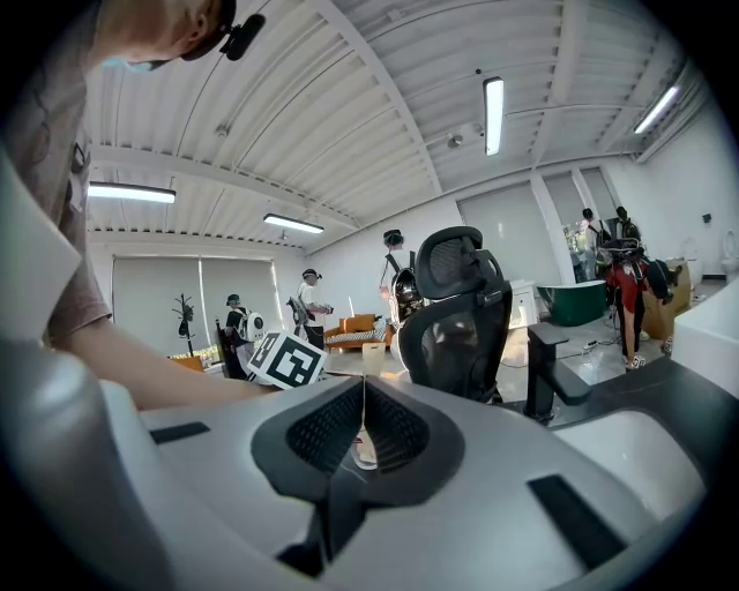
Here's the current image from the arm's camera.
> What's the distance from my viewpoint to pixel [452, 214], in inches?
117.5 inches
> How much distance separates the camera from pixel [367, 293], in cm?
395.6 centimeters
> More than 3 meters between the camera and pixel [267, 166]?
No
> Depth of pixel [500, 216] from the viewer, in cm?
261.3 centimeters
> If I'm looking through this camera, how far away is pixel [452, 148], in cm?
154.3 centimeters
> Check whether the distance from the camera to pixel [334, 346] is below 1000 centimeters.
Yes
